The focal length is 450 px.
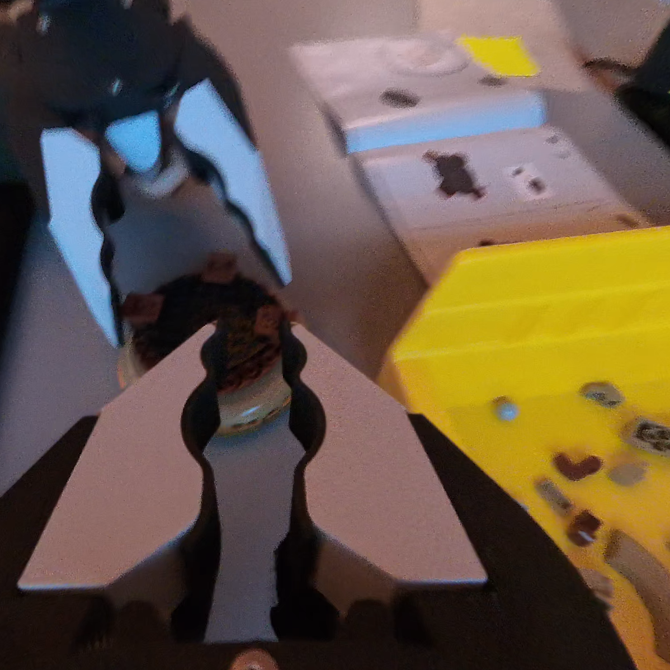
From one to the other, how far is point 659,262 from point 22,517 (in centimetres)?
22.8

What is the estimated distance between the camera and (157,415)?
0.089m

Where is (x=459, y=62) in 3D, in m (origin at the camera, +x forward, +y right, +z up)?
(0.494, 0.113, 0.267)

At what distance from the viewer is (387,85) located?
0.447m

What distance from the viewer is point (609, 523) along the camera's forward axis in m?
0.224

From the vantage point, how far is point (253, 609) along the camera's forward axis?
17.8 centimetres

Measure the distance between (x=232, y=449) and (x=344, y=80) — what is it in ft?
1.249

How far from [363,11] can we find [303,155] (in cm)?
28.9

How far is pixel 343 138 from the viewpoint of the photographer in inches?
15.55

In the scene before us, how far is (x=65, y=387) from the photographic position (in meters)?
0.222

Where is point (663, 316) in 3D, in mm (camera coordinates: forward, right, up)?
(231, 142, 6)

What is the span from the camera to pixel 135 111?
0.214 m

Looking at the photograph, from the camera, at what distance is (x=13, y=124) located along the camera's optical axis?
19.1cm

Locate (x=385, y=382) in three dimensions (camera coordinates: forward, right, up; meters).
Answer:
(0.214, 0.020, -0.023)

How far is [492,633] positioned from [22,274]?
1.024ft

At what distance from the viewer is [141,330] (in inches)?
8.28

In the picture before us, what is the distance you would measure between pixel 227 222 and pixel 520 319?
0.666 ft
